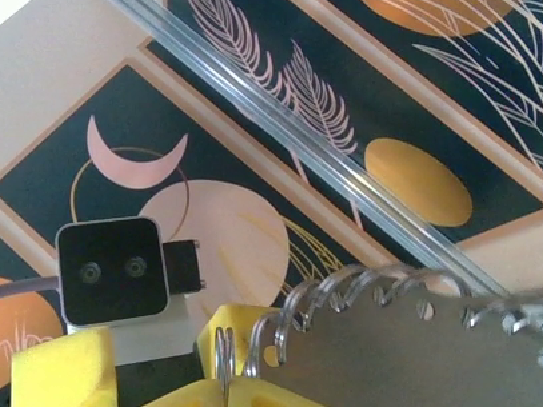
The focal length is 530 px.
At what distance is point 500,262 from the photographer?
81.2cm

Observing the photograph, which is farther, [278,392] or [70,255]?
[70,255]

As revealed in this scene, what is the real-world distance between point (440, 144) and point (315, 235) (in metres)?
0.25

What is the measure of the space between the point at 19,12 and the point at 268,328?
90.9 cm

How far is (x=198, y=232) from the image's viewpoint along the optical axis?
82.6cm

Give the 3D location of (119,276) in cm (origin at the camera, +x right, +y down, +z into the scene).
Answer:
(-6.1, 2.9, 20.6)

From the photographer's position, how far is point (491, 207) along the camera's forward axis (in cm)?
72.8

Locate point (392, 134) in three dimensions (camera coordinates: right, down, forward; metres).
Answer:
(0.165, -0.095, 0.748)

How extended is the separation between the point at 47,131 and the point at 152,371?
725mm

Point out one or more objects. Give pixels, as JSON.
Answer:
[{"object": "spiral notebook", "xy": [430, 380]}]

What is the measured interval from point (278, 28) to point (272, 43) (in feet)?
0.12

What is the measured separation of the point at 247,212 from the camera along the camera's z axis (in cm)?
85.1

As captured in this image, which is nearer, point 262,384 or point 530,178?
point 262,384

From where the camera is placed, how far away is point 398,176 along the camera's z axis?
0.82m

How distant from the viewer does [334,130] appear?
836 mm

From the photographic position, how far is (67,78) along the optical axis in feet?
2.78

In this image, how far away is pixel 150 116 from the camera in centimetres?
86.1

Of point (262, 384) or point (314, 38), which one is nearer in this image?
point (262, 384)
